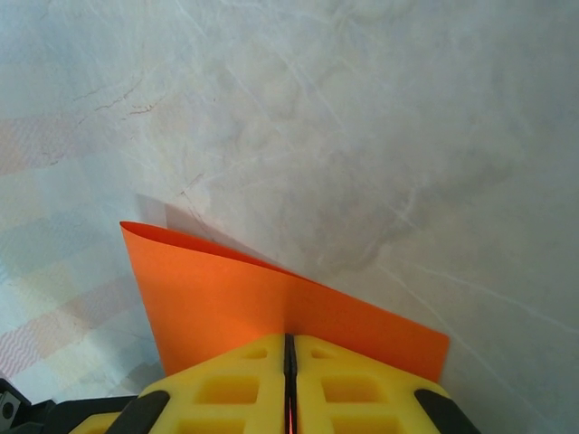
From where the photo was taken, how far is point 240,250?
0.302ft

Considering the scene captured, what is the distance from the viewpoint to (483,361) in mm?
63

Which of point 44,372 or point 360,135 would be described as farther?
point 44,372

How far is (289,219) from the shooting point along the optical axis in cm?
7.8

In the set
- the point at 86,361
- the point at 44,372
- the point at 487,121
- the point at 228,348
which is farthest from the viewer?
the point at 44,372

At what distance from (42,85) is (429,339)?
5.69 inches

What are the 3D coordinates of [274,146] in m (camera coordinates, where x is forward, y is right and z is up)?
(0.073, -0.002, 0.015)

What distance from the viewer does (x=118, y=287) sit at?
149 mm

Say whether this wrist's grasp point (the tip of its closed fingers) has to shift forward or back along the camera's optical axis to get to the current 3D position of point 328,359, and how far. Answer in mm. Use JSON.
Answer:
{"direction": "back", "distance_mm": 18}

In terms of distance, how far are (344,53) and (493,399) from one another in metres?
0.067

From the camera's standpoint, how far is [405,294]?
6.7 centimetres

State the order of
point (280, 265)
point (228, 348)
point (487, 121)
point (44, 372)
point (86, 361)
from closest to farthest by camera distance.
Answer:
1. point (487, 121)
2. point (280, 265)
3. point (228, 348)
4. point (86, 361)
5. point (44, 372)

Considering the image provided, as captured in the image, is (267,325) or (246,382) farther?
(267,325)

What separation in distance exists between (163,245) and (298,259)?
46mm

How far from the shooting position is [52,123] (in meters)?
0.130

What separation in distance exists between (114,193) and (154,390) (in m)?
0.078

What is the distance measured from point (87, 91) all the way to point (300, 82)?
0.257 ft

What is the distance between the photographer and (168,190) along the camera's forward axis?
10.1 centimetres

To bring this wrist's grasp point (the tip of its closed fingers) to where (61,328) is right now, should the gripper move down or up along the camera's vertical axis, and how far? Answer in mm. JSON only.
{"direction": "down", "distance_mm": 37}

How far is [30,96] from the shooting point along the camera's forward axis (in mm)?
133

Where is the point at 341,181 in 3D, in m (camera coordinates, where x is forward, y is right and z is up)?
(0.067, 0.011, 0.007)

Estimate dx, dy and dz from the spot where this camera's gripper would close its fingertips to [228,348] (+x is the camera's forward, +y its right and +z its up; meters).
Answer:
(0.017, -0.019, -0.005)

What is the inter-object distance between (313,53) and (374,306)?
0.163 ft

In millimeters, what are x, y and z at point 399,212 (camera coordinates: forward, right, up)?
(62, 20, 1)

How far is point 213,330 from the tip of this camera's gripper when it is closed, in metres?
0.030

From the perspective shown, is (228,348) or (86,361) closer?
(228,348)

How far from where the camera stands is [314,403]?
5.8 centimetres
